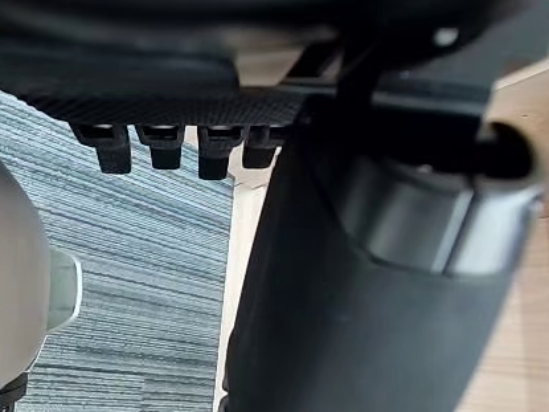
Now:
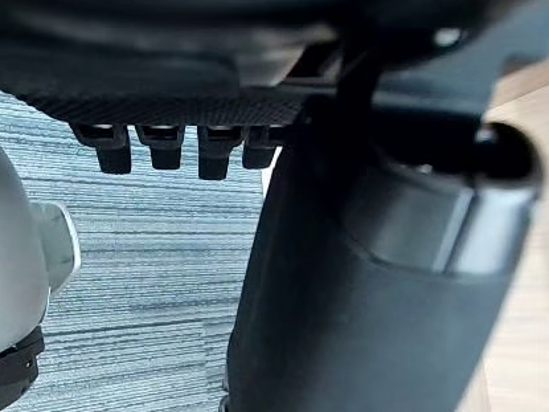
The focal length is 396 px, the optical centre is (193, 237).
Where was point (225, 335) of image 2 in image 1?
[163, 394]
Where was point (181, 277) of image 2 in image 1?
[134, 327]
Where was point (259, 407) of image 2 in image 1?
on the gripper
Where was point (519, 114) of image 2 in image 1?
hidden
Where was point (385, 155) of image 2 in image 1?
on the gripper
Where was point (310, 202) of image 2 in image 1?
on the gripper
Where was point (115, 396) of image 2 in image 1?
out of view
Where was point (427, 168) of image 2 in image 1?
on the gripper
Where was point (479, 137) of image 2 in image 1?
on the gripper
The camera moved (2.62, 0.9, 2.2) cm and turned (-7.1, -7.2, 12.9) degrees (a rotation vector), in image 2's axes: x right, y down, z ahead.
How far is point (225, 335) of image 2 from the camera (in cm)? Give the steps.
In image 1: (163, 394)
Lens distortion: small
With the camera's turn undone = (163, 394) rotated by (7.1, 7.2, -12.9) degrees = (242, 338)
Parallax in x = 242 − 225 = 17 px
Pixels from centre = 242 − 193 = 49 px
Depth = (focal length × move right − pixels from centre × move ahead) / parallax = (396 × 2.62 − 49 × 2.2) / 17 = (1037.52 − 107.8) / 17 = 929.72 / 17 = 54.7 cm
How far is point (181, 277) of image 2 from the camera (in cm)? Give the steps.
In image 1: (134, 327)
Lens distortion: small
With the camera's turn undone = (134, 327) rotated by (7.1, 7.2, -12.9) degrees = (200, 281)
Parallax in x = 200 − 181 = 19 px
Pixels from centre = 200 − 193 = 7 px
Depth = (focal length × move right − pixels from centre × move ahead) / parallax = (396 × 2.62 − 7 × 2.2) / 19 = (1037.52 − 15.4) / 19 = 1022.12 / 19 = 53.8 cm
